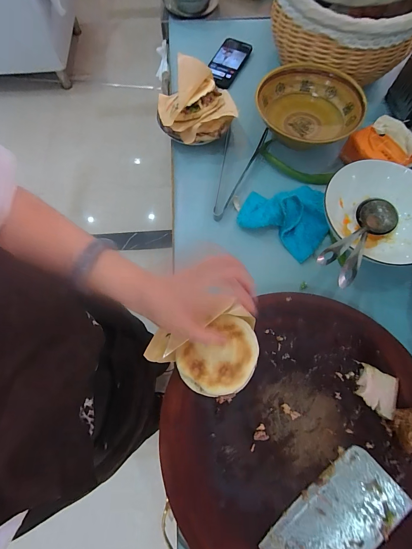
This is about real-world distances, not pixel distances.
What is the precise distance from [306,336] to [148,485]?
115.2 centimetres

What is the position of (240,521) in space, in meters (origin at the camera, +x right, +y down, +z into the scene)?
(0.043, 0.306, 0.345)

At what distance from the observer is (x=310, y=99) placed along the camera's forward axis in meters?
0.609

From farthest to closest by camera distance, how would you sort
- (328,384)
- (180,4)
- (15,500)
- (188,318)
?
(180,4)
(328,384)
(188,318)
(15,500)

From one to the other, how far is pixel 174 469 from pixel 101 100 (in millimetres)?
2152

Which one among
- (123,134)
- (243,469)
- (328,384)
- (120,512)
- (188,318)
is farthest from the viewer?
(123,134)

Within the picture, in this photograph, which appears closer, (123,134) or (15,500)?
(15,500)

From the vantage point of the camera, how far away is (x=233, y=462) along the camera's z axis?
0.365m

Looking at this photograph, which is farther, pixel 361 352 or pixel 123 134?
pixel 123 134

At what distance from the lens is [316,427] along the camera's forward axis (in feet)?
1.254

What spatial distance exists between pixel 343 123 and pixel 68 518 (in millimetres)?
1646

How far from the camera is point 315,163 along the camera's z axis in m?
0.596

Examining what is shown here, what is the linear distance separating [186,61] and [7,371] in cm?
58.4

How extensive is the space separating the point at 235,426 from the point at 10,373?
290mm

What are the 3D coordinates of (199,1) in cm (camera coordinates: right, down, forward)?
(-1.7, -69.8, 71.2)

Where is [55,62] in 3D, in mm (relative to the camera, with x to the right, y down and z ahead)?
(-883, -1250, 1642)

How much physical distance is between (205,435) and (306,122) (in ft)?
2.033

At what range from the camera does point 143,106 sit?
1.858m

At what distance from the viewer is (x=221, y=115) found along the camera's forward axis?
1.782 ft

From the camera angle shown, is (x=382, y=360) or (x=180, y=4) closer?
(x=382, y=360)

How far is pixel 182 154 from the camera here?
0.589 meters

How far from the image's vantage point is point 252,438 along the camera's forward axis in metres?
0.376

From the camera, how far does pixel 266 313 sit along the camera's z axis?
1.431 feet
